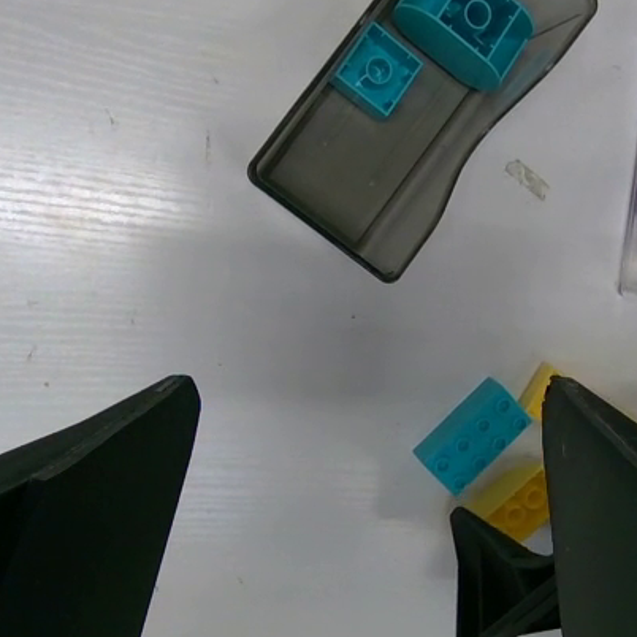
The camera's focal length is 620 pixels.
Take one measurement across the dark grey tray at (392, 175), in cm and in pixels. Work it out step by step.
True size ≈ 8.0 cm
Opposite edges: (352, 28), (489, 131)
Size in the image = √((489 − 352)² + (131 − 28)²) = 171 px
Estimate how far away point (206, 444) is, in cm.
33.3
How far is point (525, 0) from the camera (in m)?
0.30
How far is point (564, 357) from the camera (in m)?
0.38
